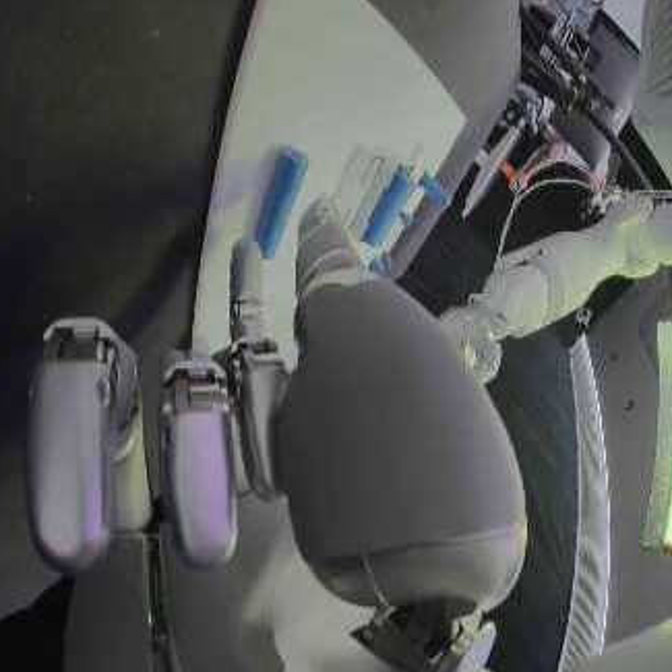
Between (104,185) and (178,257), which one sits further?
(178,257)

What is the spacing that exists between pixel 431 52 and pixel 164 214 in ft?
0.701

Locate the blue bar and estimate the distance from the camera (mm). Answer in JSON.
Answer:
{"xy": [280, 201], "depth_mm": 129}

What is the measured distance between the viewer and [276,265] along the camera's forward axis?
0.196 metres

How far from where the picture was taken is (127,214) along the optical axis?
80mm

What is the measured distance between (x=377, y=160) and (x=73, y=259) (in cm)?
19.0

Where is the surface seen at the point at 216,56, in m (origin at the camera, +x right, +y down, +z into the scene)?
(-0.039, -0.077, 0.070)

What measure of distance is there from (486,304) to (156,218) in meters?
0.468

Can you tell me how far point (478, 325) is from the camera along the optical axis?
424 millimetres

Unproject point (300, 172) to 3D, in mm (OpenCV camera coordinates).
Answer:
(-16, -62, 122)

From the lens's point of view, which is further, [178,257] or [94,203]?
[178,257]

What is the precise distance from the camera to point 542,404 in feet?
5.919

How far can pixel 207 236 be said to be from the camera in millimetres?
122

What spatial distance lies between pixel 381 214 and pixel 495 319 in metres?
0.291

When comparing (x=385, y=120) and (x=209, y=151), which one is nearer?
(x=209, y=151)

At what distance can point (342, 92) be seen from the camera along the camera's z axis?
130 mm

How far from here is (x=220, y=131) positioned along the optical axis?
9.3 centimetres

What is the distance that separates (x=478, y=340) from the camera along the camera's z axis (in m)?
0.416
